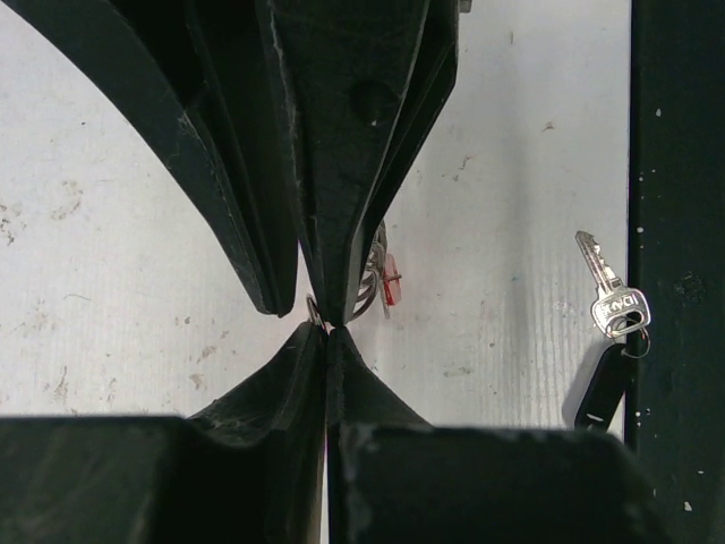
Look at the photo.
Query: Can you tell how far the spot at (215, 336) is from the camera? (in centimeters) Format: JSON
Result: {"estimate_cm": 26.1}
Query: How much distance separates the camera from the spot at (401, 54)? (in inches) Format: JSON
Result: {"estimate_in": 2.7}
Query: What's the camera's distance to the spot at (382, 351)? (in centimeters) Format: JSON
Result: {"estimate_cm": 25.0}
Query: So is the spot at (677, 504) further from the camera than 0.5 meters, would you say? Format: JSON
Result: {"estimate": false}
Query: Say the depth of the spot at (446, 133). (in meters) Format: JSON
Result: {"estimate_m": 0.254}
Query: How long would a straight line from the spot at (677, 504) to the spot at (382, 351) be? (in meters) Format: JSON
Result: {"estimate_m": 0.153}
